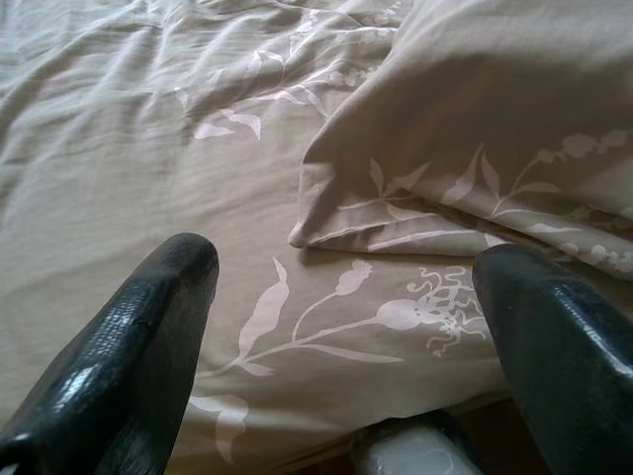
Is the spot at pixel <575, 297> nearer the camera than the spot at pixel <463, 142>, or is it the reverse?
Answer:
The spot at pixel <575, 297>.
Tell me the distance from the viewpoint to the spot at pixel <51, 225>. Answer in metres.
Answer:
0.307 metres.
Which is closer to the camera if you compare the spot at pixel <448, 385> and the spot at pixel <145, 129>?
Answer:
The spot at pixel <448, 385>.
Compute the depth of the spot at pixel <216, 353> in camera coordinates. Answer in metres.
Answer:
0.262 metres.
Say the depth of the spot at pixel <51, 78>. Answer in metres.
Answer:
0.371 metres.
